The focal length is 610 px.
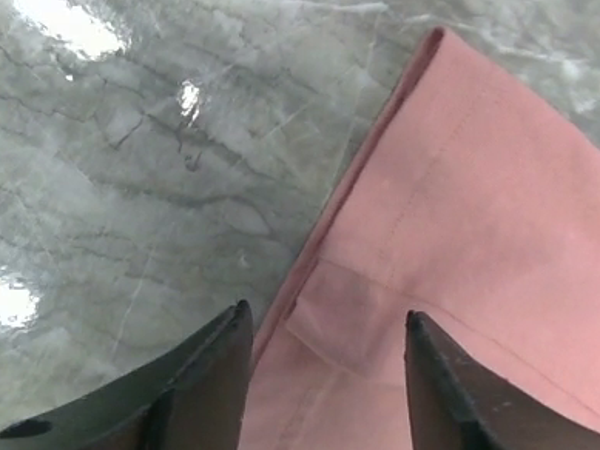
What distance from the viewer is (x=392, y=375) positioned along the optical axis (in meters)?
0.207

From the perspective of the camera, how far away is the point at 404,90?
0.187m

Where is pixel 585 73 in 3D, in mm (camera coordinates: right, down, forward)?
(99, -53, 204)

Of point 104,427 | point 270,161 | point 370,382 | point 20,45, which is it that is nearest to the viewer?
point 104,427

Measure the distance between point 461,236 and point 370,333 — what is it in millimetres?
45

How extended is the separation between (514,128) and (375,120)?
0.049m

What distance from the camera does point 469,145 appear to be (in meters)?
0.195

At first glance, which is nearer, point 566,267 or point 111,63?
point 111,63

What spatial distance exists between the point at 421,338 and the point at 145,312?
0.306 ft

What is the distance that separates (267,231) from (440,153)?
2.39 inches

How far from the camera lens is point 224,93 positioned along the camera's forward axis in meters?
0.175

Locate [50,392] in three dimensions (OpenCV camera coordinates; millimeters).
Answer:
(-72, 49, 179)

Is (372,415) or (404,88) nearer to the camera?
(404,88)

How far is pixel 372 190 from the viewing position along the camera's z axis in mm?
188

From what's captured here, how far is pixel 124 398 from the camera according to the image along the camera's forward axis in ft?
0.293

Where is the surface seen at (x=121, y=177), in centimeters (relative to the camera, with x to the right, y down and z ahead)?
(-4.9, -1.3, 17.2)

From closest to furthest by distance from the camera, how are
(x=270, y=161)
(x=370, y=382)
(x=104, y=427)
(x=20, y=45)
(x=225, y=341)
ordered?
(x=104, y=427) < (x=225, y=341) < (x=20, y=45) < (x=270, y=161) < (x=370, y=382)

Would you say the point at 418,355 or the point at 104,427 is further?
the point at 418,355

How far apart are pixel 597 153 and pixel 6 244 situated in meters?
0.192

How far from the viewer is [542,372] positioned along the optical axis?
0.222m

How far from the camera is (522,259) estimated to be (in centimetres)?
20.9

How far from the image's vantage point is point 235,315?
0.137 meters

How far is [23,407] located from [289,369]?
3.08 inches
